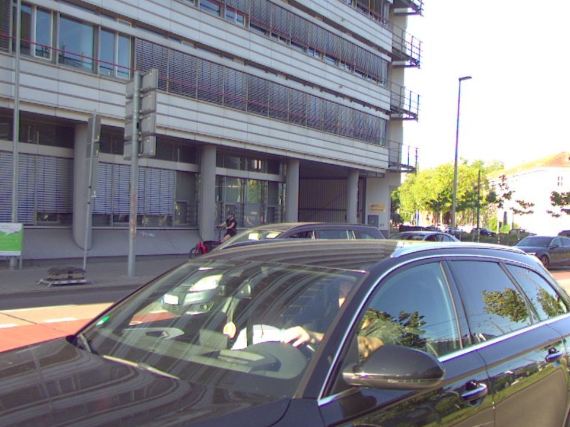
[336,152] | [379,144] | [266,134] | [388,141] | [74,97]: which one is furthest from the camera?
[388,141]

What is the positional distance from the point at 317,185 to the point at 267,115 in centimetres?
1496

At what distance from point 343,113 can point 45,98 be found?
1738 cm

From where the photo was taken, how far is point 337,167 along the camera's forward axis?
3397 centimetres

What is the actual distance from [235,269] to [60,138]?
1712cm

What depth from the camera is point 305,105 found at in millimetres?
27598

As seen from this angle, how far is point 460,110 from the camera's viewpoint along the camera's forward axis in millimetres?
29995

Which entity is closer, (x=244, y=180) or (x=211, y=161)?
(x=211, y=161)

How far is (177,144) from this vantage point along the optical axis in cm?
2255

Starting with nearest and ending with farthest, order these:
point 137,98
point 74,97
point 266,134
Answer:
1. point 137,98
2. point 74,97
3. point 266,134

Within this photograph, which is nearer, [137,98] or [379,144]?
[137,98]

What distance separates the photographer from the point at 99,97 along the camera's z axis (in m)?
17.9

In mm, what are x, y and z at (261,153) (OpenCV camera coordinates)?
(-1101, -2620, 27041)

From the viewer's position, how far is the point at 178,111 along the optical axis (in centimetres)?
2081

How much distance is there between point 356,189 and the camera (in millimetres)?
32928

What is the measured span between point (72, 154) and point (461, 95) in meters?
19.7

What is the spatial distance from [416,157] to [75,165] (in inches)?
991

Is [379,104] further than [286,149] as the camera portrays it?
Yes

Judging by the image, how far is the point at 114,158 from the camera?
64.8 feet

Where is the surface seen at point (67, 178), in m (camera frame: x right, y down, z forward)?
(-7.02, -1.09, 18.32)

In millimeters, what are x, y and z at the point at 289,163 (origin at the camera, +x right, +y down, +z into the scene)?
(154, -2269, 27991)

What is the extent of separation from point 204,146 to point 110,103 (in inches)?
213

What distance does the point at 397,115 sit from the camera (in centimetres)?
3904
